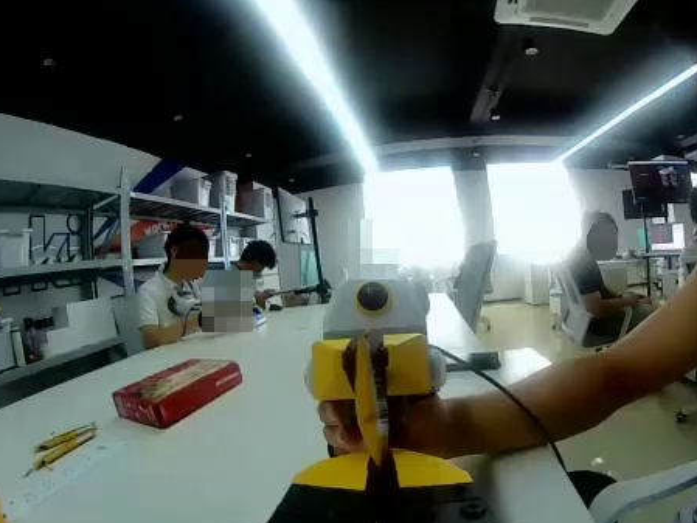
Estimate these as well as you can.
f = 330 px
- need distance the red box located at (177, 390) to the surface at (339, 492)
Tell me briefly.
- Around 52cm.
- If you stretched a string from the surface at (559, 180) straight to the surface at (548, 461), how long would it be? Answer in a sentence.
- That's roughly 547cm.
- How far away from the viewer does the red box located at (177, 390) sit? Tell me briefly.
- Somewhere near 48cm.
- Guess how far the surface at (556, 334) is from the lens. Tell me briefly.
- About 289cm from the camera.
- Depth reading at the surface at (339, 492)? Tell me briefly.
- About 7cm.
- Now determine: the surface at (401, 47) or the surface at (559, 180), which is farther from the camera? Answer in a sentence.
- The surface at (559, 180) sits farther back.
- between the surface at (548, 461) and the surface at (497, 92) which is further from camera
Answer in a sentence.
- The surface at (497, 92) is more distant.
- Distance between the surface at (497, 92) and the surface at (401, 47) please
Tell me briefly.
- Around 133cm.
